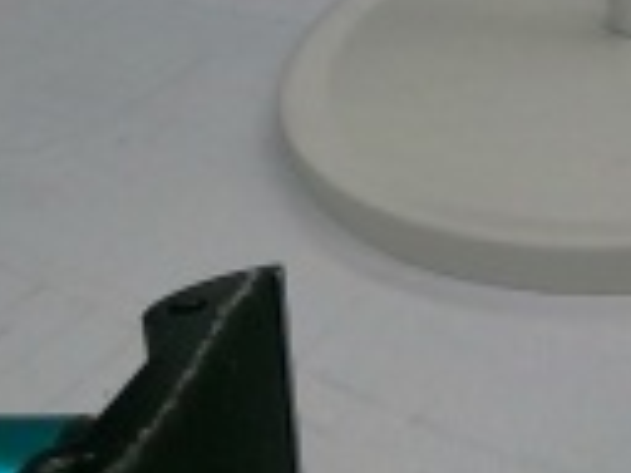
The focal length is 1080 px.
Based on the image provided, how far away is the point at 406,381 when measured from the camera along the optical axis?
21.7cm

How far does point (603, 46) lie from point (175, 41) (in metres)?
0.157

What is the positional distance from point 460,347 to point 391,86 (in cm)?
10.1

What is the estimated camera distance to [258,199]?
0.288m

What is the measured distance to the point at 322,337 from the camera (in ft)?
0.774

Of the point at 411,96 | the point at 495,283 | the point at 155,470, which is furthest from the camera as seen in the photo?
the point at 411,96

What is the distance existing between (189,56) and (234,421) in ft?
0.953

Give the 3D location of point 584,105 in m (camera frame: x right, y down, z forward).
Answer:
(0.068, -0.033, 0.266)

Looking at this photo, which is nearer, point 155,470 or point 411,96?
point 155,470

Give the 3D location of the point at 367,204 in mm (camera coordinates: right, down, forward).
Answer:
(13, -7, 255)

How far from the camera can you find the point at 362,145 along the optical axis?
10.87 inches

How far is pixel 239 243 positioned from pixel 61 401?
58mm

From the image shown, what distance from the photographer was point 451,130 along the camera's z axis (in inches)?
10.70

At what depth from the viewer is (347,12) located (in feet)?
1.130

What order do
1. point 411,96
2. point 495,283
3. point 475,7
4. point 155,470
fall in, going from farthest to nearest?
point 475,7 → point 411,96 → point 495,283 → point 155,470

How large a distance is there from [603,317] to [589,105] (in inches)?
2.78

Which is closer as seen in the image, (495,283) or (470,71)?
(495,283)

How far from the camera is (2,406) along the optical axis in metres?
0.243

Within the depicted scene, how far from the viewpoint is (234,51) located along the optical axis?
366 mm

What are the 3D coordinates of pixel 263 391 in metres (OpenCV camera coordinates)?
(-0.004, 0.014, 0.098)

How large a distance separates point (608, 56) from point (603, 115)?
0.031 m

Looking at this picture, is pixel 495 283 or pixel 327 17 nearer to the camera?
pixel 495 283

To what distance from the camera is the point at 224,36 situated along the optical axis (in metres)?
0.377
